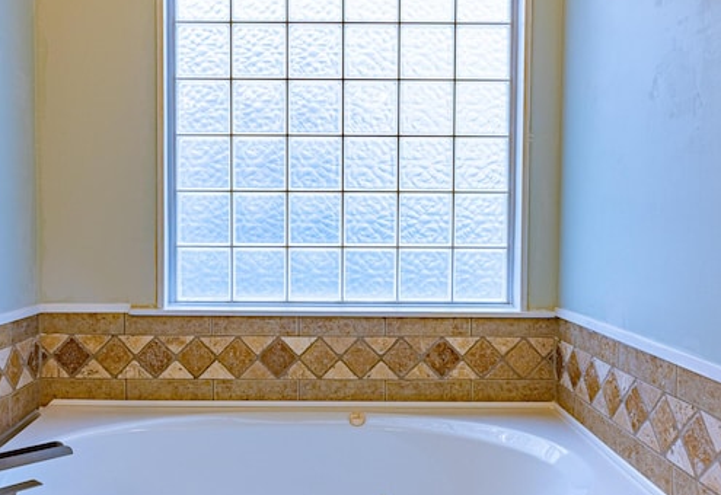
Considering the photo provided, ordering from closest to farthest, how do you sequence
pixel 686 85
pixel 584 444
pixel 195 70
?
pixel 686 85
pixel 584 444
pixel 195 70

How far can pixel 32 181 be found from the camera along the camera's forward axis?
6.88 feet

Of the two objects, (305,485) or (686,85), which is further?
(305,485)

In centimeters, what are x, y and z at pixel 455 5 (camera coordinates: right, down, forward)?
(34, -87, 226)

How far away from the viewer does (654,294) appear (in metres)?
1.55

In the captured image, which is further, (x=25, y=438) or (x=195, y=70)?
(x=195, y=70)

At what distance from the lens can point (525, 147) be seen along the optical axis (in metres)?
2.19

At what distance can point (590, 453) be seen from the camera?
182cm

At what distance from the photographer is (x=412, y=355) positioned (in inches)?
86.4

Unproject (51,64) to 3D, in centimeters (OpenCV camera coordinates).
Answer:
(-104, -62, 212)

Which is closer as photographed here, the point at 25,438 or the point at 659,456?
the point at 659,456

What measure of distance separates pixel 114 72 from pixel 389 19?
97 cm

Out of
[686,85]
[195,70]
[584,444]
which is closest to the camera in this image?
[686,85]

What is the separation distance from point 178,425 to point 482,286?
1.15 meters

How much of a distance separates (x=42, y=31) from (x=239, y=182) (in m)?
0.82

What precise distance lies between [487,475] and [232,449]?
819 mm

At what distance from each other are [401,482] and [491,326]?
1.97 feet

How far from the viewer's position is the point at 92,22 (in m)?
2.12

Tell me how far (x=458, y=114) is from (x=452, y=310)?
2.30ft

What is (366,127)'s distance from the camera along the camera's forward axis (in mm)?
2275

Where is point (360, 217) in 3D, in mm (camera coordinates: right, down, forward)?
(0, -108, 2285)

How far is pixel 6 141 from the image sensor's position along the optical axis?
1934 mm

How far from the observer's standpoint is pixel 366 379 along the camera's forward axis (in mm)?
2196
